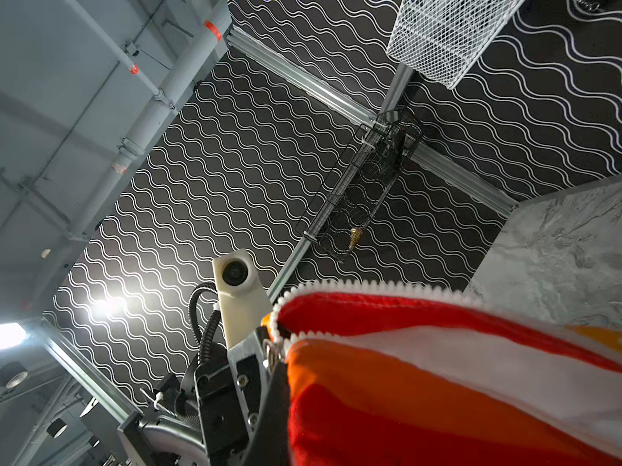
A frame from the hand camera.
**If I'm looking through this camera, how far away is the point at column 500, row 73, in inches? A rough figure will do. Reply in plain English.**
The z-distance from the camera to the point at column 500, row 73 is 19 in.

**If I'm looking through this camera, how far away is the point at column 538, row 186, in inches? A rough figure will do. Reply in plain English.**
The z-distance from the camera to the point at column 538, row 186 is 25 in.

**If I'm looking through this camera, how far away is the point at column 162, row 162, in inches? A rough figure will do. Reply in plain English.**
The z-distance from the camera to the point at column 162, row 162 is 30 in.

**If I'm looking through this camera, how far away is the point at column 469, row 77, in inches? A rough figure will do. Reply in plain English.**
The z-distance from the camera to the point at column 469, row 77 is 20 in.

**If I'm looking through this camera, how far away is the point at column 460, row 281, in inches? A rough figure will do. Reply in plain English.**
The z-distance from the camera to the point at column 460, row 281 is 29 in.

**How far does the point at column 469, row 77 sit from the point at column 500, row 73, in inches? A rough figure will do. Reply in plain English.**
The distance of the point at column 500, row 73 from the point at column 469, row 77 is about 2 in.

